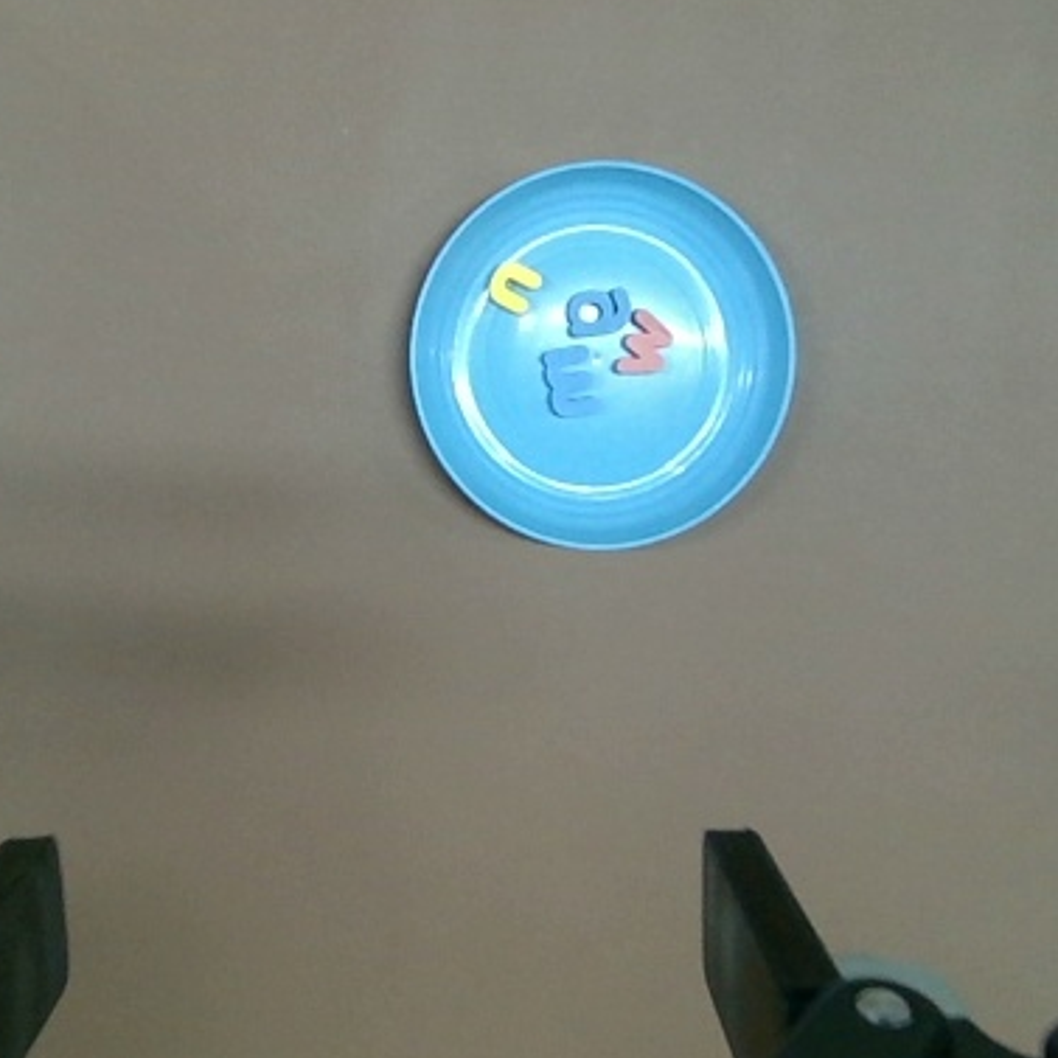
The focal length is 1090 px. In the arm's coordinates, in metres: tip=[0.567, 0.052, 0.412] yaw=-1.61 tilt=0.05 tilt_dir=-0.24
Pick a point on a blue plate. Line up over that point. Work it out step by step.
Blue plate: pixel (604, 324)
Where the gripper would land: (422, 511)
Error right in the picture ≈ 0.097 m
Error up in the picture ≈ 0.099 m
Picture right, in the arm's axes = (cos(yaw), sin(yaw)) = (cos(-1.61), sin(-1.61)) = (-0.039, -0.999)
Picture up, in the arm's axes = (-sin(yaw), cos(yaw)) = (0.999, -0.039)
Move = error right × picture right + error up × picture up = 0.097 × (-0.039, -0.999) + 0.099 × (0.999, -0.039) = (0.095, -0.101) m
Target = tip + move = (0.567, 0.052) + (0.095, -0.101) = (0.662, -0.049) m
Distance to move = √(0.095² + (-0.101)²) = 0.139 m
Already lined up (within 0.02 m)? 0.139 ≥ 0.02, so no
